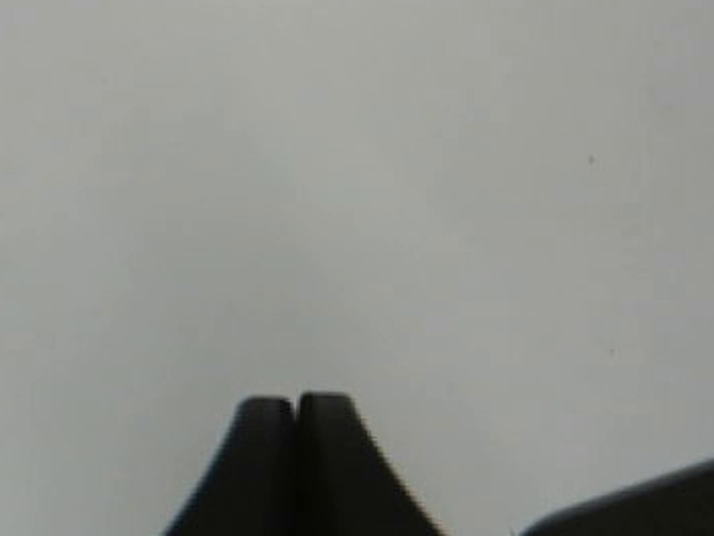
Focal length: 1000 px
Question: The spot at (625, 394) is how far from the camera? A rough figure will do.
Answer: It's 0.37 meters away.

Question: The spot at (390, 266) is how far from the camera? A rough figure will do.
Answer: It's 0.39 meters away.

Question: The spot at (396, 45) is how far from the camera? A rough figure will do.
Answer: It's 0.43 meters away.

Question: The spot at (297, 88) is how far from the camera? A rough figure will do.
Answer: It's 0.42 meters away.

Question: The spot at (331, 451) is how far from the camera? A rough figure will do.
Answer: It's 0.10 meters away.

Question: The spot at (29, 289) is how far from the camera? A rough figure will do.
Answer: It's 0.37 meters away.

